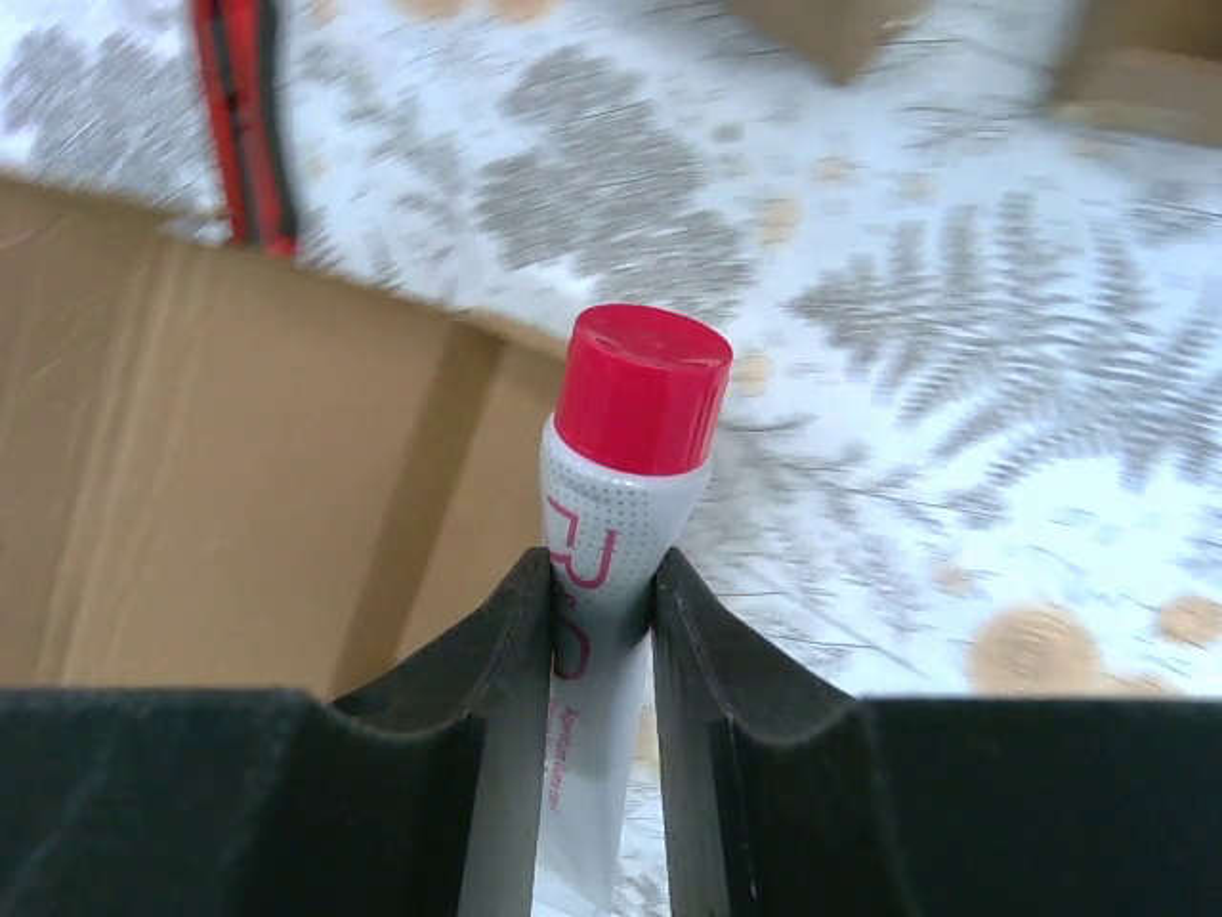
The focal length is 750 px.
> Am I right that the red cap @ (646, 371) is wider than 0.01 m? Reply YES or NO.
YES
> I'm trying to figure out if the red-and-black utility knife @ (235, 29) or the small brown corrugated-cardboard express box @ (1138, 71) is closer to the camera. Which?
the small brown corrugated-cardboard express box
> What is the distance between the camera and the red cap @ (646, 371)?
0.111 m
